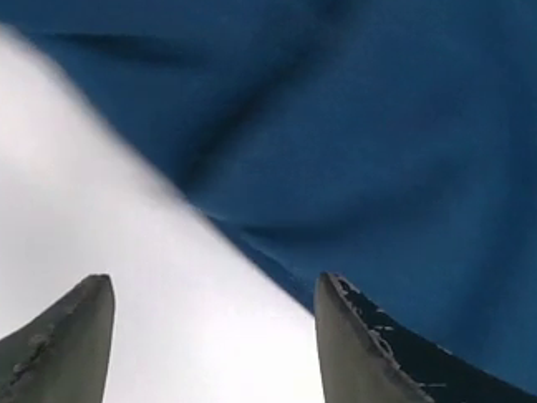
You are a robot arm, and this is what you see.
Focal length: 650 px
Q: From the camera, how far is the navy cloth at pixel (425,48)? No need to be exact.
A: 258 mm
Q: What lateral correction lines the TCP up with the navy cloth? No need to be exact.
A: right: 85 mm
